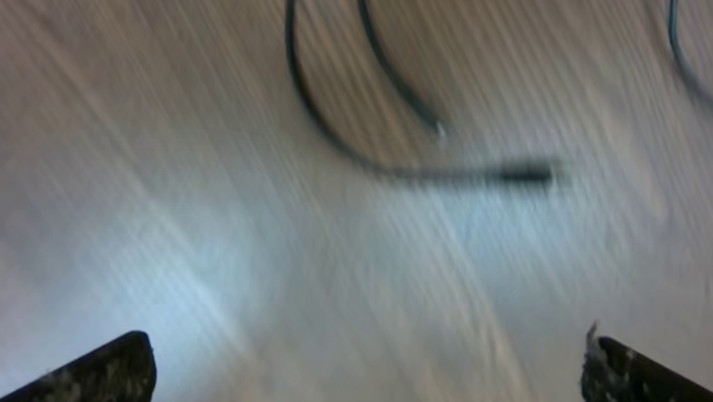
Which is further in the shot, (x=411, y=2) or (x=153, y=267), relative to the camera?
(x=153, y=267)

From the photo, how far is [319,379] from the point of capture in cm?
31.2

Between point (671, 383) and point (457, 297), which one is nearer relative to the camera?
point (671, 383)

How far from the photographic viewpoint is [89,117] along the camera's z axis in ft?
0.948

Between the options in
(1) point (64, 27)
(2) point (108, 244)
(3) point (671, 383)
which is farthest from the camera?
(2) point (108, 244)

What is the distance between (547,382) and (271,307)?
0.639ft

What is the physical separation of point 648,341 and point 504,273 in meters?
0.107

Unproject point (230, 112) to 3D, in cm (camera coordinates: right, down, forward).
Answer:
(-7.8, -5.5, 27.8)

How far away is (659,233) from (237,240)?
0.269m

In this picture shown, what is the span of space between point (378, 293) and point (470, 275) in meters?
0.061

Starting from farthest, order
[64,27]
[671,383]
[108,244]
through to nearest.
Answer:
1. [108,244]
2. [64,27]
3. [671,383]

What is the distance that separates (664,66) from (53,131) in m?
0.380

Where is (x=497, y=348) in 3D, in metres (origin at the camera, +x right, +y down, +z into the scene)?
(0.095, 0.099, 0.293)

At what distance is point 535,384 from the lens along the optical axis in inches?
11.65

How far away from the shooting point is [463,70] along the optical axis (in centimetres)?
25.9

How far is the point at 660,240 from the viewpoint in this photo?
0.877 feet

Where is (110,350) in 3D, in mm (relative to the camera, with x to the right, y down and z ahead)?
(-45, 27, 82)

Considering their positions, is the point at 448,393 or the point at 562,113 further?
the point at 448,393

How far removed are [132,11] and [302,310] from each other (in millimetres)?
216

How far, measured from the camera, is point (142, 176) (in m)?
0.294

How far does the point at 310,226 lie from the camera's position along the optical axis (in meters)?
0.289

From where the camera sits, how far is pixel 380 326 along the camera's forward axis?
29.8 cm

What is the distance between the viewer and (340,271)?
0.961 feet
